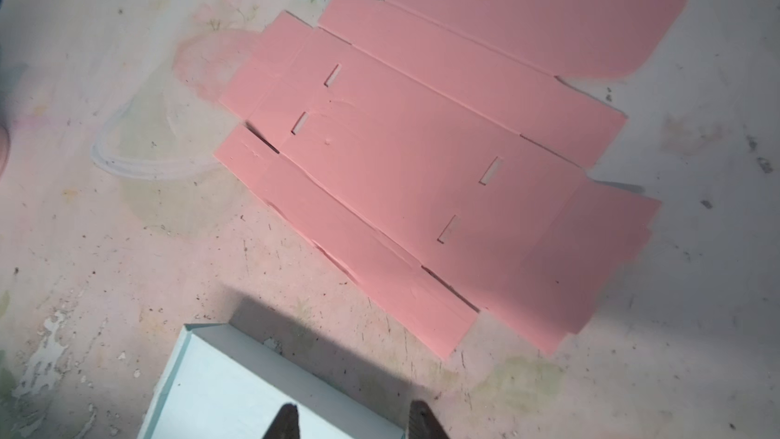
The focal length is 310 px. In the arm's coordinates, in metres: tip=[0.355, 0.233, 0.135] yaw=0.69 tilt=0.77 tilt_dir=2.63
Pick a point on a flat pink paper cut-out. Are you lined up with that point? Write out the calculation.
Flat pink paper cut-out: at (426, 150)
Going straight down, the gripper lands at: (406, 367)
Offset right in the picture ≈ 0.023 m
Offset up in the picture ≈ 0.138 m
Picture right, in the arm's axes = (cos(yaw), sin(yaw)) = (cos(0.69), sin(0.69)) = (0.771, 0.637)
Picture up, in the arm's axes = (-sin(yaw), cos(yaw)) = (-0.637, 0.771)
Move = offset right × picture right + offset up × picture up = 0.023 × (0.771, 0.637) + 0.138 × (-0.637, 0.771) = (-0.070, 0.121) m
Goal = tip + move = (0.355, 0.233) + (-0.070, 0.121) = (0.285, 0.354) m
Distance to move = √((-0.070)² + 0.121²) = 0.140 m
Lined up (within 0.02 m)? 0.140 ≥ 0.02, so no
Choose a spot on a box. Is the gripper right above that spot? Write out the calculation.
Box: at (252, 421)
Going straight down, the gripper lands at: (406, 367)
Offset right in the picture ≈ -0.084 m
Offset up in the picture ≈ -0.027 m
Picture right, in the arm's axes = (cos(yaw), sin(yaw)) = (cos(0.69), sin(0.69)) = (0.771, 0.637)
Picture up, in the arm's axes = (-sin(yaw), cos(yaw)) = (-0.637, 0.771)
Move = offset right × picture right + offset up × picture up = -0.084 × (0.771, 0.637) + (-0.027) × (-0.637, 0.771) = (-0.048, -0.074) m
Goal = tip + move = (0.355, 0.233) + (-0.048, -0.074) = (0.307, 0.159) m
Distance to move = √((-0.048)² + (-0.074)²) = 0.088 m
Lined up (within 0.02 m)? 0.088 ≥ 0.02, so no
